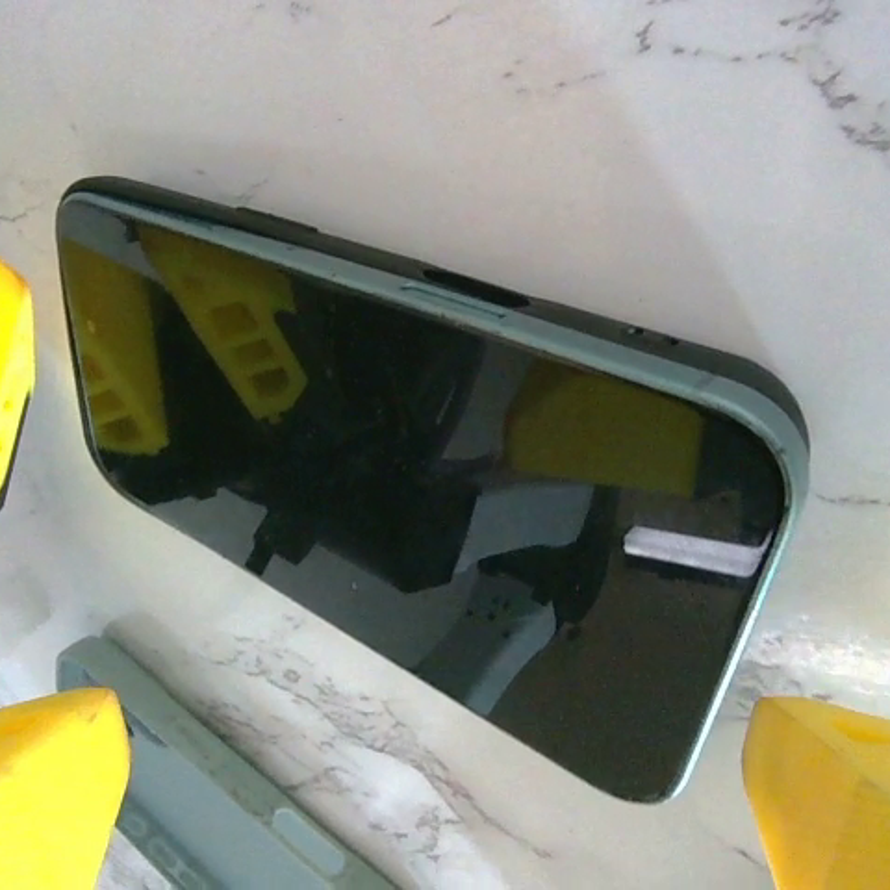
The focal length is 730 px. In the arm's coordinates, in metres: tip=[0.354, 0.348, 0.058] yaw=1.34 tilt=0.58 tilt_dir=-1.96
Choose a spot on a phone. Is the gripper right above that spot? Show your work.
Phone: at (432, 538)
Going straight down, the gripper lands at: (539, 621)
Gap right in the picture ~ -0.020 m
Gap up in the picture ~ 0.010 m
Picture right, in the arm's axes = (cos(yaw), sin(yaw)) = (cos(1.34), sin(1.34)) = (0.229, 0.973)
Picture up, in the arm's axes = (-sin(yaw), cos(yaw)) = (-0.973, 0.229)
Move = gap right * picture right + gap up * picture up = -0.020 * (0.229, 0.973) + 0.010 * (-0.973, 0.229) = (-0.014, -0.017) m
Goal = tip + move = (0.354, 0.348) + (-0.014, -0.017) = (0.340, 0.331) m
Distance to move = sqrt((-0.014)**2 + (-0.017)**2) = 0.022 m
Lined up (within 0.02 m)? 0.022 >= 0.02, so no
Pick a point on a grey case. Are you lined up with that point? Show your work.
Grey case: at (210, 826)
Going straight down, the gripper lands at: (539, 621)
Gap right in the picture ~ -0.109 m
Gap up in the picture ~ -0.117 m
Picture right, in the arm's axes = (cos(yaw), sin(yaw)) = (cos(1.34), sin(1.34)) = (0.229, 0.973)
Picture up, in the arm's axes = (-sin(yaw), cos(yaw)) = (-0.973, 0.229)
Move = gap right * picture right + gap up * picture up = -0.109 * (0.229, 0.973) + (-0.117) * (-0.973, 0.229) = (0.089, -0.133) m
Goal = tip + move = (0.354, 0.348) + (0.089, -0.133) = (0.443, 0.215) m
Distance to move = sqrt(0.089**2 + (-0.133)**2) = 0.160 m
Lined up (within 0.02 m)? 0.160 >= 0.02, so no
